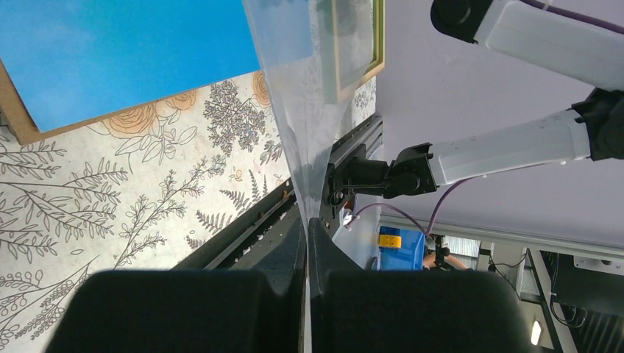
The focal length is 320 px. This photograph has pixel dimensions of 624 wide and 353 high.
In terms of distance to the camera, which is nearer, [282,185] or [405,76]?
[282,185]

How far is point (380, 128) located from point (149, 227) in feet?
2.34

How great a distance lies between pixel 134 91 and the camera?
0.17 meters

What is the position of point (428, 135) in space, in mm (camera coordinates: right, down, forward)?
(297, -115, 816)

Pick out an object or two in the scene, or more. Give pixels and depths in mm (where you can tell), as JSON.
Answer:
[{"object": "clear sheet", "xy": [309, 95]}, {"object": "brown backing board", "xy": [15, 121], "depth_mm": 125}]

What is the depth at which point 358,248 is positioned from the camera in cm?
71.1

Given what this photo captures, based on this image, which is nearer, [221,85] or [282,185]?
[221,85]

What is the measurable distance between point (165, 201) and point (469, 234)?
871mm

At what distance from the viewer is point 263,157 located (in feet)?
1.02

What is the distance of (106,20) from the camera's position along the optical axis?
6.09 inches

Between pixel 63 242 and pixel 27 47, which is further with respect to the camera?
pixel 63 242

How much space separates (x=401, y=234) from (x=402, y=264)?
0.10 meters

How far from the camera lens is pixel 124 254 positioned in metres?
0.18

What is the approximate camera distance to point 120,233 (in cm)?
17.8

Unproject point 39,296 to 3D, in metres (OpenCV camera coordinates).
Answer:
(-0.126, 0.053, 0.144)

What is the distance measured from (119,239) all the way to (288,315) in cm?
16.7

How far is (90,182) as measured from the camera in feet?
0.53

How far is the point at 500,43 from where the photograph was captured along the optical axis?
1.262 feet
